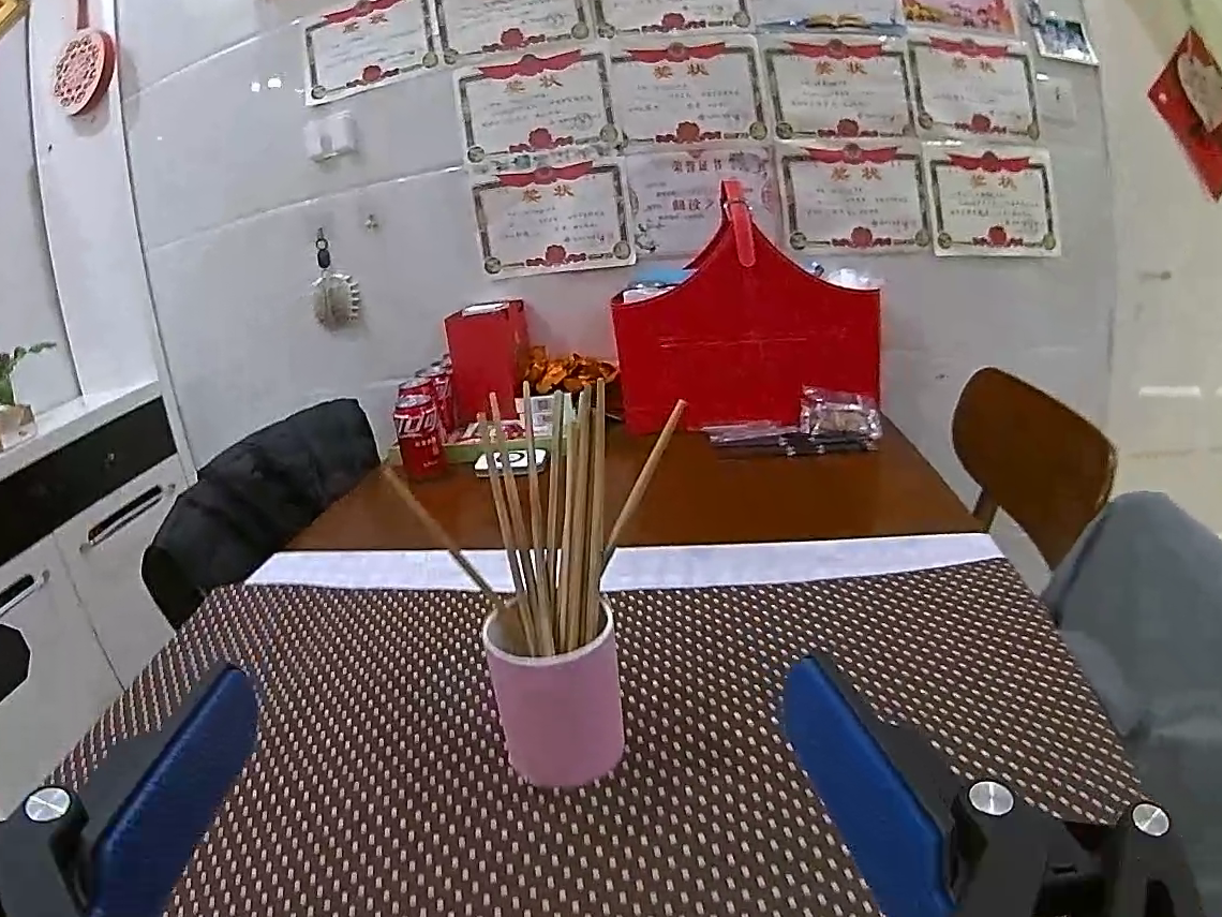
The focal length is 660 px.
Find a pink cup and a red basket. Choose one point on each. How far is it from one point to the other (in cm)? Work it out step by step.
Pink cup: at (562, 716), depth ≈ 37.5 cm
Red basket: at (753, 329), depth ≈ 90.1 cm
Offset across the image ≈ 47.0 cm
Depth offset = 90.1 - 37.5 = 52.6 cm
Distance = √(offset across the image² + depth offset²) = √(47.0² + 52.6²) = 70.5 cm
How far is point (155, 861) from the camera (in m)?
0.073
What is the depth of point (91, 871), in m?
0.060
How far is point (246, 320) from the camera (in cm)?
132.2
